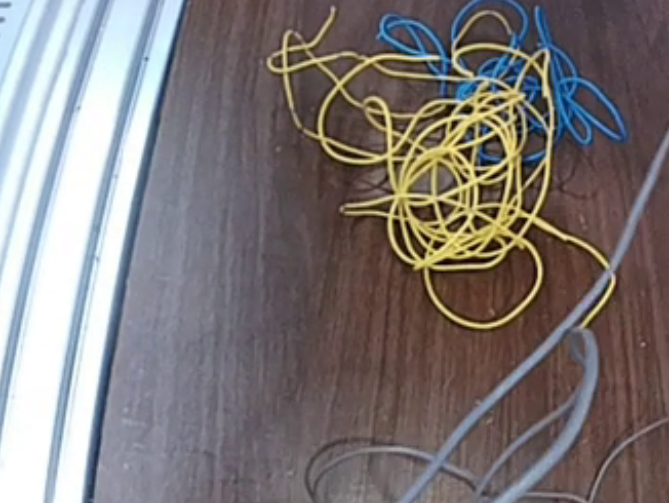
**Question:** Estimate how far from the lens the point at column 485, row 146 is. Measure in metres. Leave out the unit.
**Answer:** 0.330

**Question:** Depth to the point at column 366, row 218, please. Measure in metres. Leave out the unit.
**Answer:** 0.324

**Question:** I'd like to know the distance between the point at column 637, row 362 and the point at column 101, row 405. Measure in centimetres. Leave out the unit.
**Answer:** 24.7

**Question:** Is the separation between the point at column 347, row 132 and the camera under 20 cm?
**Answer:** No.

